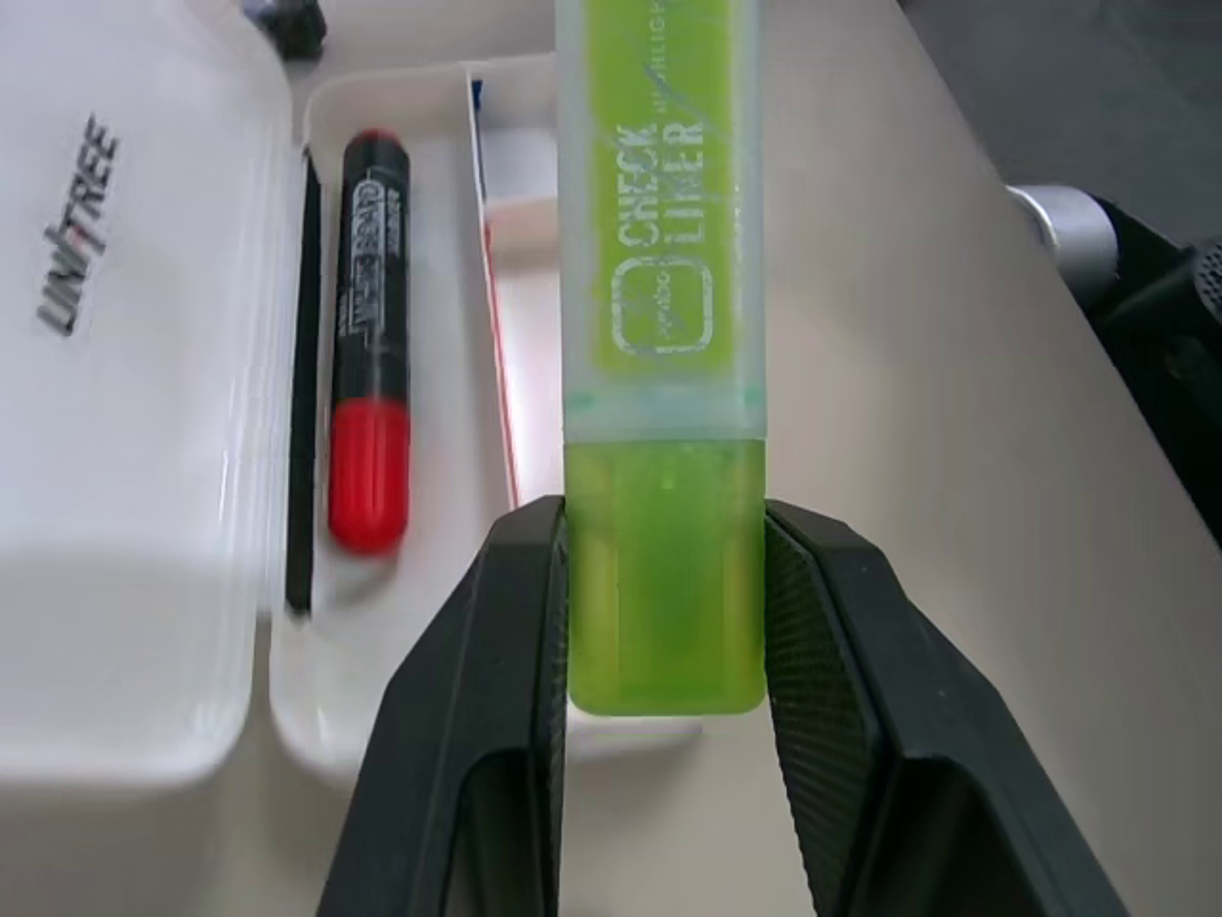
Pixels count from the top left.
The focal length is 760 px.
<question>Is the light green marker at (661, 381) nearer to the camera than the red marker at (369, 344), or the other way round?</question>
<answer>The light green marker, by the look of it.</answer>
